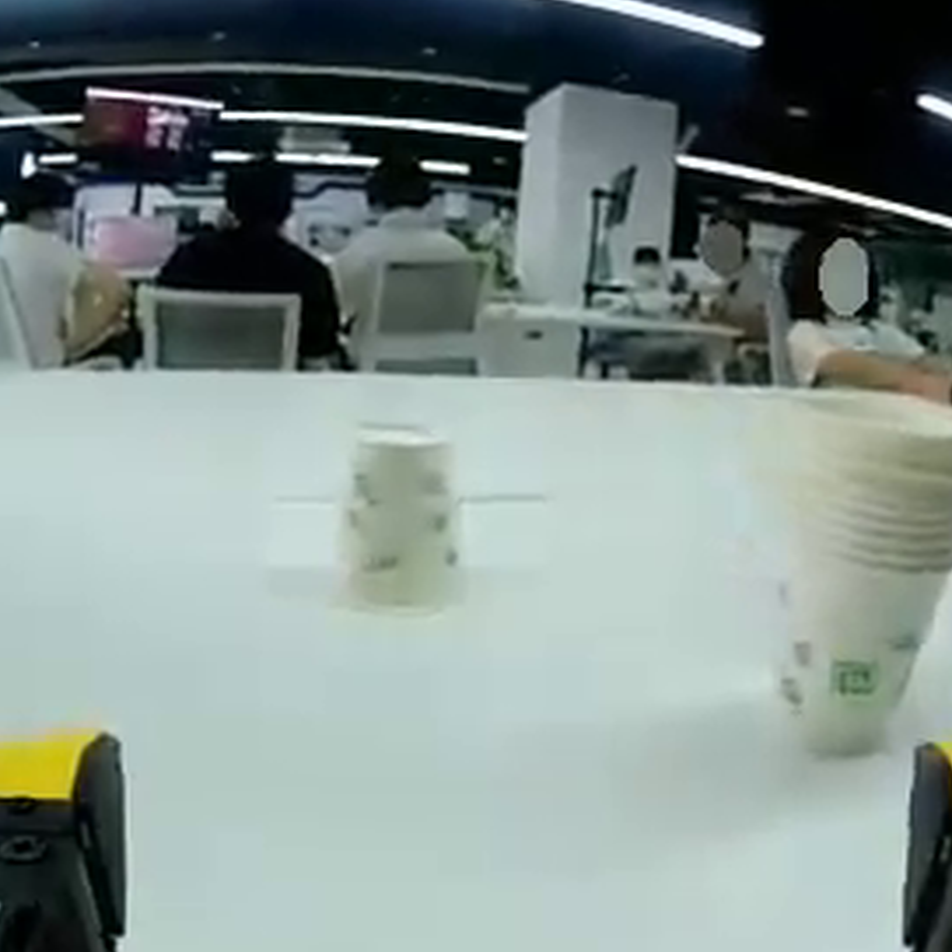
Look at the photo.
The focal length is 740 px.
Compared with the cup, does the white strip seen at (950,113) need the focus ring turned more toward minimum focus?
no
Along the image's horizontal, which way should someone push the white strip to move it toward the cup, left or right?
left
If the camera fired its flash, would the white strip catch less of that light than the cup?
yes
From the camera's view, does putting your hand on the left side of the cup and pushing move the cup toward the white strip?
yes
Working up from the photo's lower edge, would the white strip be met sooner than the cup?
no
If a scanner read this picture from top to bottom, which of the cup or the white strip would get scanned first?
the white strip
